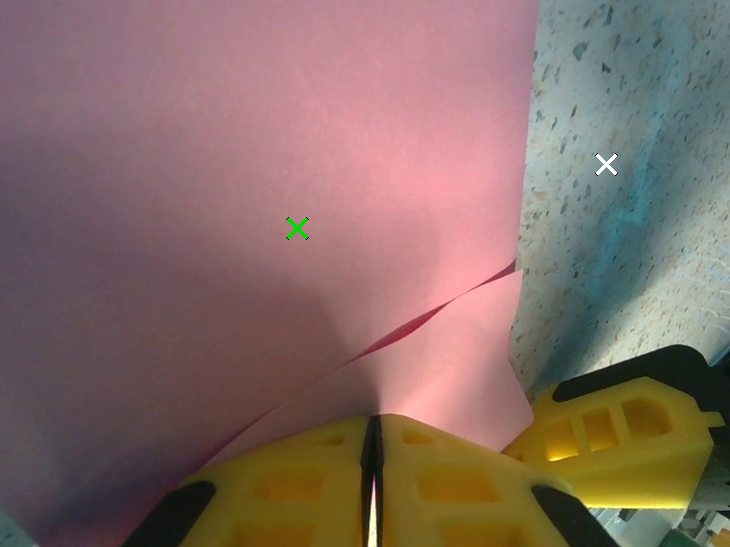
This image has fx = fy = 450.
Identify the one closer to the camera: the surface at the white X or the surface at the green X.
The surface at the green X is the nearer one.

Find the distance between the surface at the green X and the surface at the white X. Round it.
The distance is about 0.09 meters.

